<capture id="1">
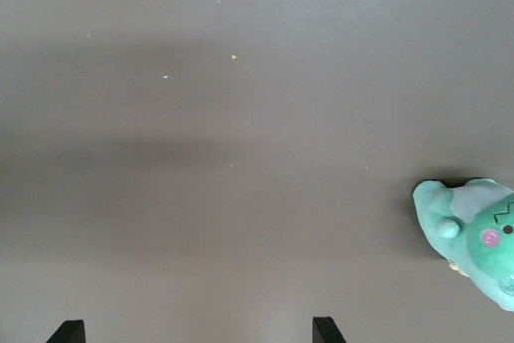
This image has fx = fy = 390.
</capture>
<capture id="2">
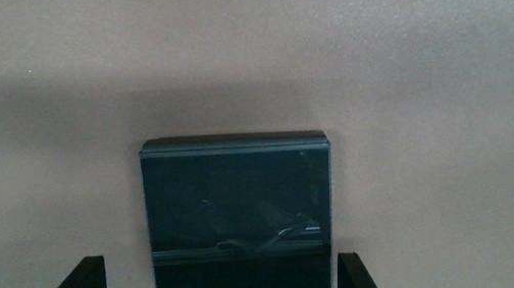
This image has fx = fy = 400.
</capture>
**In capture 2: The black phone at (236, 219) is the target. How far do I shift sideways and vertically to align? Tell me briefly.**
0.6 cm to the right and 2.5 cm up.

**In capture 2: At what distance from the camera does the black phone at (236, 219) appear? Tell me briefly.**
It's about 14.5 cm away.

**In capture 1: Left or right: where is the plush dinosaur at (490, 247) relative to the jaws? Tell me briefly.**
The answer is right.

